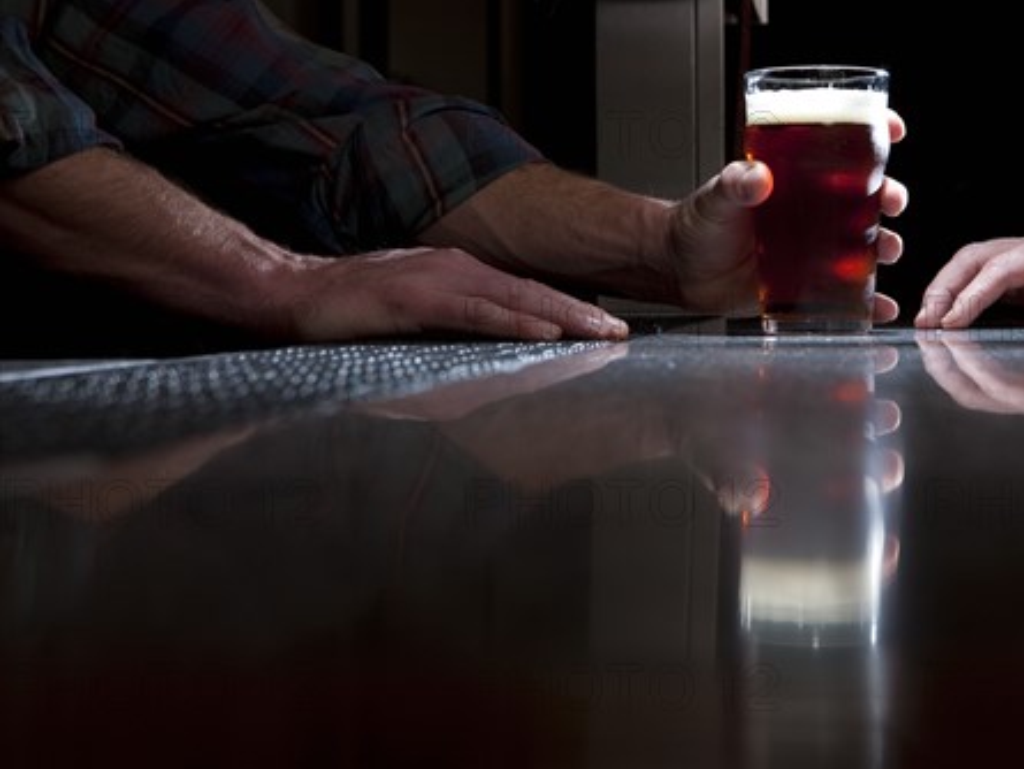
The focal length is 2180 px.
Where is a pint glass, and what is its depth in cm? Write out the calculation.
Location: (818, 192)
Edges: (815, 330), (818, 65)
Apparent size = √((818 - 815)² + (330 - 65)²) = 265 px
Actual size ≈ 14.9 cm
Distance from the camera = focal length × actual size / apparent size = 2180 × 14.9 / 265 = 122.6 cm
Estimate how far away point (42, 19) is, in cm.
166.4
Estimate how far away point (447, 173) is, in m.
1.647
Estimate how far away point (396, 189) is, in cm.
164.9
